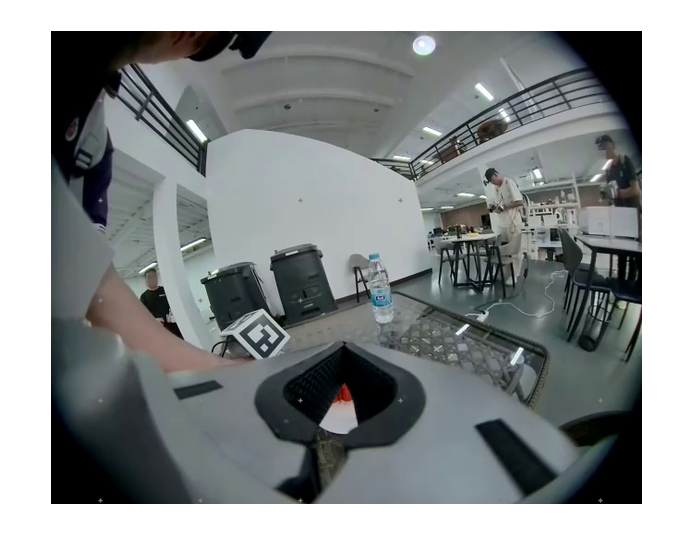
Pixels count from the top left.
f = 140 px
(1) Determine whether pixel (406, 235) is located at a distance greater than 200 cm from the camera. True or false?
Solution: True
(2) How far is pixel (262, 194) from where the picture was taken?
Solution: Approx. 174 cm
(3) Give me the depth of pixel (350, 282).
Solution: Approx. 229 cm
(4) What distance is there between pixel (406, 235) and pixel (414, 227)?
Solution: Approx. 29 cm
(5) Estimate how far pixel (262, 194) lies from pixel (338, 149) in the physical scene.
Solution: Approx. 150 cm
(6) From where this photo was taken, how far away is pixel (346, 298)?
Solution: Approx. 228 cm
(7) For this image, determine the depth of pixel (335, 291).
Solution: Approx. 223 cm
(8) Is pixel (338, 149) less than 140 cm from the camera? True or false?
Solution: False
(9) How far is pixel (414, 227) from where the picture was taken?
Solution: Approx. 255 cm
